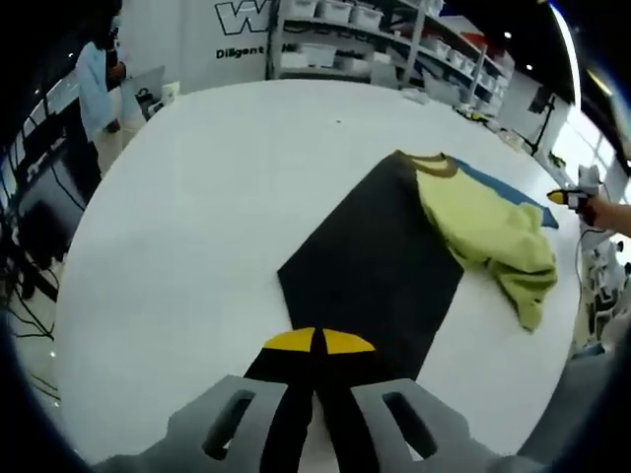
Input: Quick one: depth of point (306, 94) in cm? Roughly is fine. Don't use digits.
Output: Fifty-three centimetres.
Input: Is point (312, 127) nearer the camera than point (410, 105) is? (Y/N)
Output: Y.
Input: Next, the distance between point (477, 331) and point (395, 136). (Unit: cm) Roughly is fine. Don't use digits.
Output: Thirty-seven centimetres.
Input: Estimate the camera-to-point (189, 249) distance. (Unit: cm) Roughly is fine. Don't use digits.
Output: Sixteen centimetres.
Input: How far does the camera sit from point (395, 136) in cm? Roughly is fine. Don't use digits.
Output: Thirty-seven centimetres.
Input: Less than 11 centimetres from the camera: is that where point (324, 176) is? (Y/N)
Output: N.
